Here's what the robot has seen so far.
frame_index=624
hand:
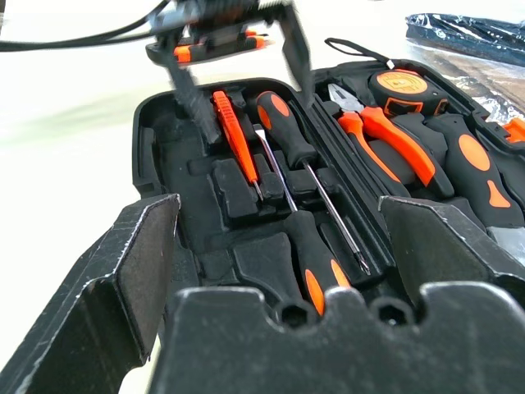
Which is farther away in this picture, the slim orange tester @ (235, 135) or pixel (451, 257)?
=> The slim orange tester @ (235, 135)
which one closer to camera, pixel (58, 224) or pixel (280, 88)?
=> Pixel (58, 224)
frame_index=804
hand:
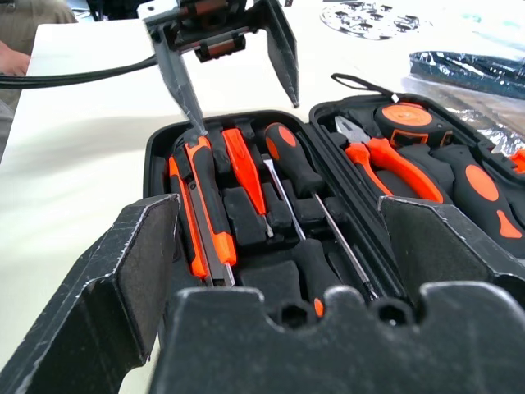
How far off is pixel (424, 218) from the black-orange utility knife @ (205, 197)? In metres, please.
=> About 0.170 metres
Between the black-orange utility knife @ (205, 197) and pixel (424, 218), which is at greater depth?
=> The black-orange utility knife @ (205, 197)
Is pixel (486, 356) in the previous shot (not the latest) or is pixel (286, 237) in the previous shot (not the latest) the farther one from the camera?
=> Pixel (286, 237) in the previous shot (not the latest)
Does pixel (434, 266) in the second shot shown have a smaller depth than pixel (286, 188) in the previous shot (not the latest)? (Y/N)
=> Y
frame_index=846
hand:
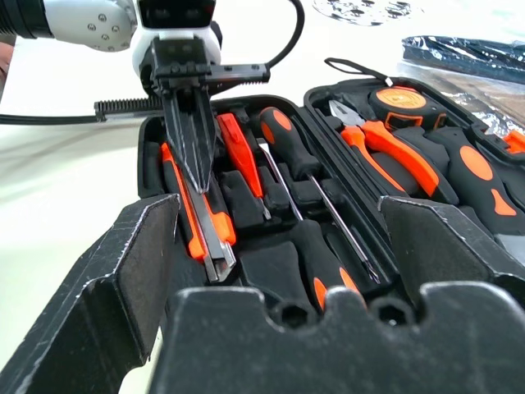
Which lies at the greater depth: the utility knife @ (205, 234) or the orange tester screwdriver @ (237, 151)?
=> The orange tester screwdriver
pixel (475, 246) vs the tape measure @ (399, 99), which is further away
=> The tape measure @ (399, 99)
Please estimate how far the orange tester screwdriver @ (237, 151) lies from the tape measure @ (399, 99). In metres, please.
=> About 0.172 metres
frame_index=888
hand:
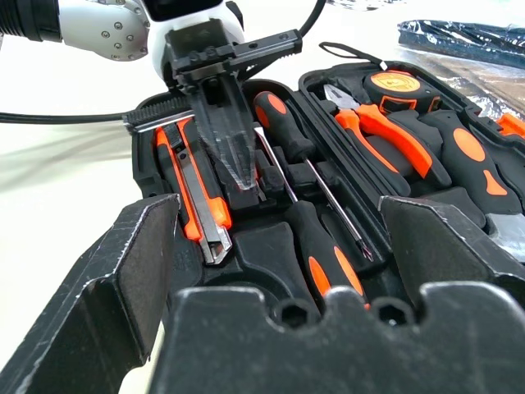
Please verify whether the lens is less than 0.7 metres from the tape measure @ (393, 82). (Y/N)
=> Y
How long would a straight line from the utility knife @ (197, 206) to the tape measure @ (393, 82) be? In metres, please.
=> About 0.229 metres
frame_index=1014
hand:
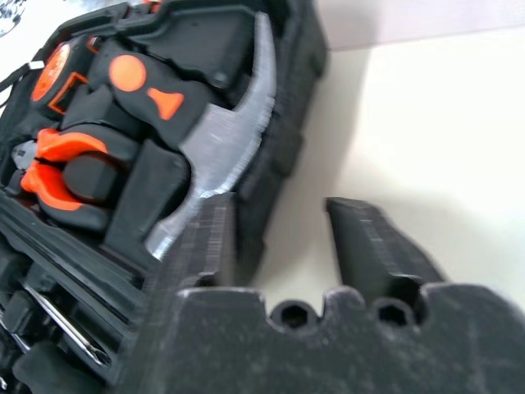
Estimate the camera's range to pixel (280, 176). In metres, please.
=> About 0.121 metres
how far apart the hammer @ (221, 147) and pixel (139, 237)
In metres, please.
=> About 0.051 metres
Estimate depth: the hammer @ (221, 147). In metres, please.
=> About 0.127 metres
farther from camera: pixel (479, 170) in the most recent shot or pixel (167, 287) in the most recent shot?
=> Pixel (479, 170) in the most recent shot
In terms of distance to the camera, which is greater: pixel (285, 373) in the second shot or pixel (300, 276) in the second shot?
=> Pixel (300, 276) in the second shot
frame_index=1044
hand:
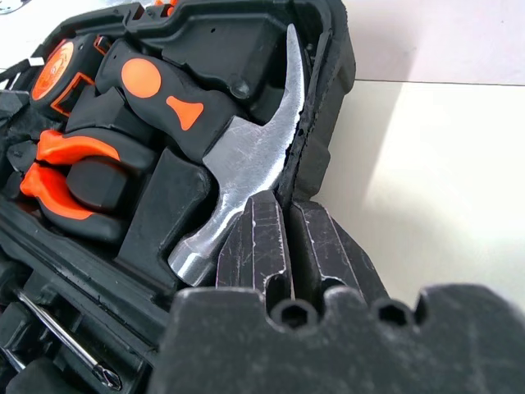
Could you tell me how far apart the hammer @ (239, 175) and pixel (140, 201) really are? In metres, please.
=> About 0.049 metres
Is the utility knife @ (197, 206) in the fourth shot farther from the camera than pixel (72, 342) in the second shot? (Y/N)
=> Y
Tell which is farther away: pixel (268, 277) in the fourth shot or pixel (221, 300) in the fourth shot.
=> Pixel (268, 277) in the fourth shot
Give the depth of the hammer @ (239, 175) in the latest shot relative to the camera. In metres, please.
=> About 0.122 metres
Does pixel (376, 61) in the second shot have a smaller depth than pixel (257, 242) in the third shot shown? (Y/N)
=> N
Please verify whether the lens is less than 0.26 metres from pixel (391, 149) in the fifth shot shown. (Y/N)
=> Y
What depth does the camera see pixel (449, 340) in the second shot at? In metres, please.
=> About 0.042 metres
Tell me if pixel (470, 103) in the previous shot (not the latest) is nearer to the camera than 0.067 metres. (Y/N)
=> N
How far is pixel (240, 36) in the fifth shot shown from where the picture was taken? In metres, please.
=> About 0.149 metres
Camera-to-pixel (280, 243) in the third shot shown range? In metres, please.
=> About 0.208 metres
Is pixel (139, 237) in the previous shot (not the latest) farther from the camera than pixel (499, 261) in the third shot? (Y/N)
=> Y
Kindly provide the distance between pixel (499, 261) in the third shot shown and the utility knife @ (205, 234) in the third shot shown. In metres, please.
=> About 0.160 metres
